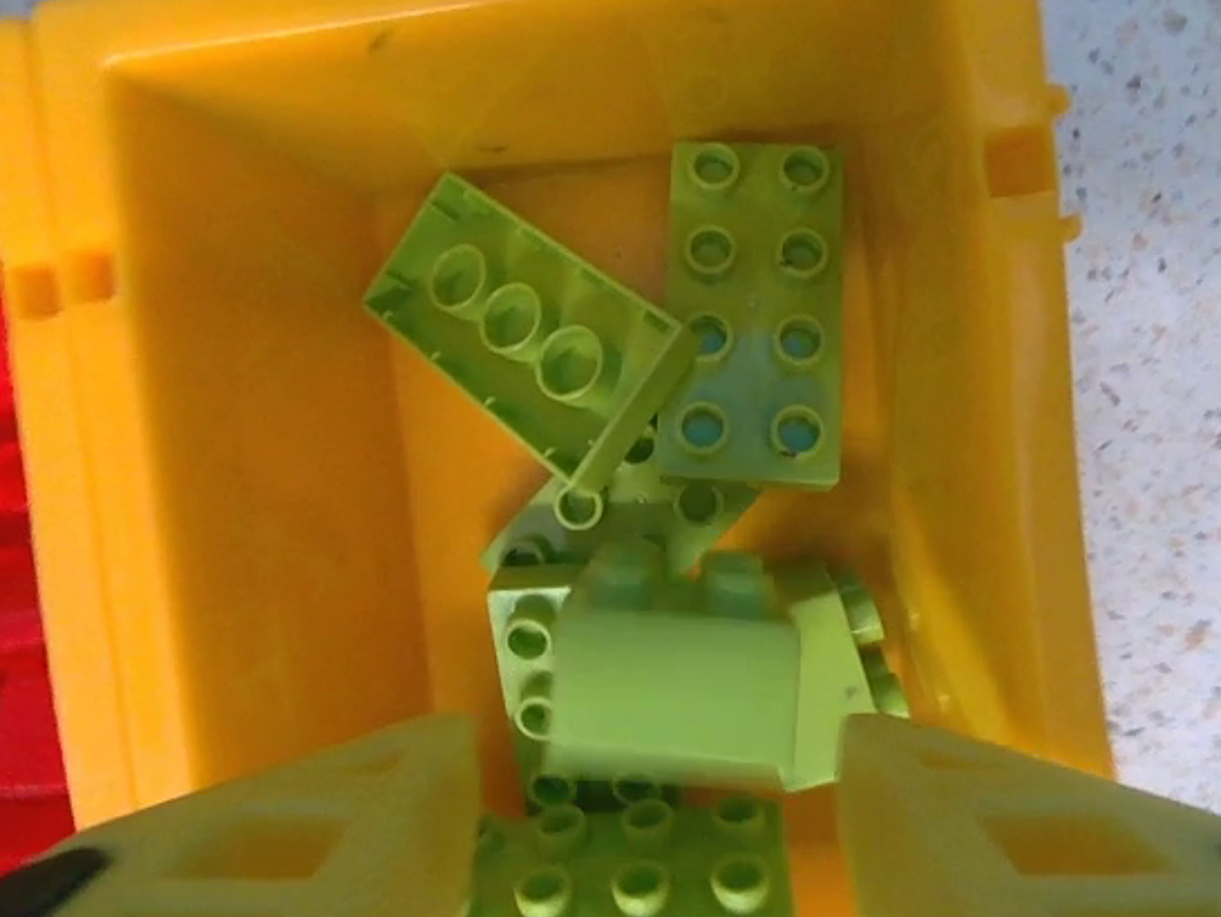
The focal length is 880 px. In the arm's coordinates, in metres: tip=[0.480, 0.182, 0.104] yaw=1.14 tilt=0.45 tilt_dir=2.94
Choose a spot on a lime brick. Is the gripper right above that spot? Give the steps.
Lime brick: pixel (674, 678)
Spot straight below the gripper: (676, 677)
Offset right in the image ≈ 0.000 m
Offset up in the image ≈ 0.000 m
Image right, in the arm's axes = (cos(yaw), sin(yaw)) = (cos(1.14), sin(1.14)) = (0.418, 0.909)
Image up, in the arm's axes = (-sin(yaw), cos(yaw)) = (-0.909, 0.418)
Move = offset right × image right + offset up × image up = 0.000 × (0.418, 0.909) + 0.000 × (-0.909, 0.418) = (0.000, 0.000) m
Goal = tip + move = (0.480, 0.182) + (0.000, 0.000) = (0.480, 0.182) m
Distance to move = √(0.000² + 0.000²) = 0.000 m
Lined up (within 0.02 m)? 0.000 < 0.02, so yes
